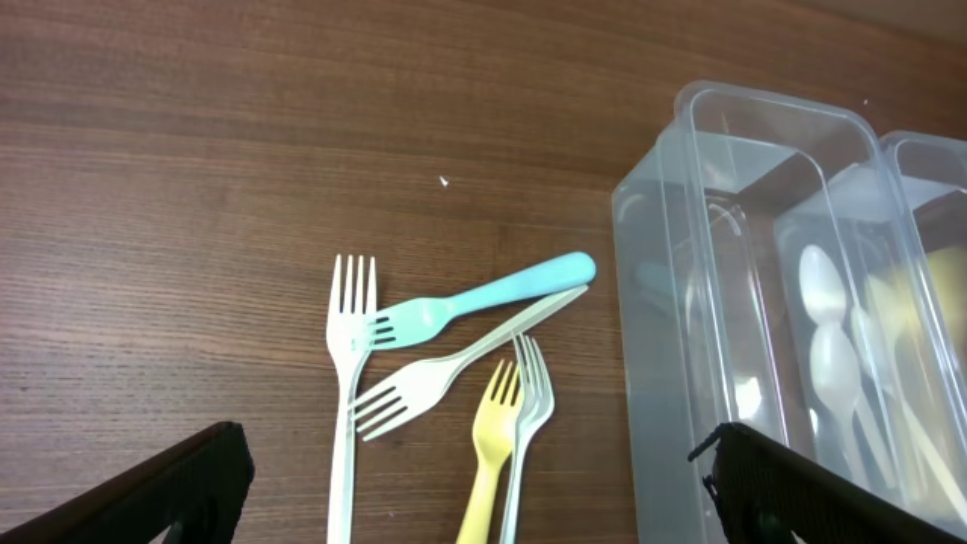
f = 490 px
- How far is the white fork located at (x=348, y=342) beyond where the jaws currently end, along the gripper axis? A rough figure will do.
- 15 cm
- Is the gripper's aim off the white fork located at (x=348, y=342) by no more than 4.4 cm?
- no
- how far left-right is the thin white utensil located at (x=408, y=393) relative to the hand
A rough figure will do.
- 4 cm to the left
